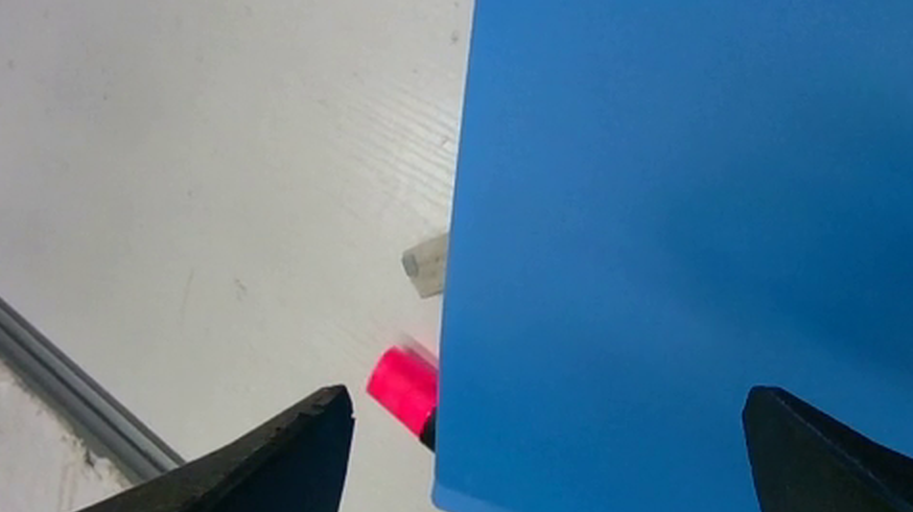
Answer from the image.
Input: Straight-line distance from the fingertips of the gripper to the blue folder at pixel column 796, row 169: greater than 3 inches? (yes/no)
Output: Yes
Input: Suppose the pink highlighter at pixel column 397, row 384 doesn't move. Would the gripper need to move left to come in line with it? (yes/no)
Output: Yes
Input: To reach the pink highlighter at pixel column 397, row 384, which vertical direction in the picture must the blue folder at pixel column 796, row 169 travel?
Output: down
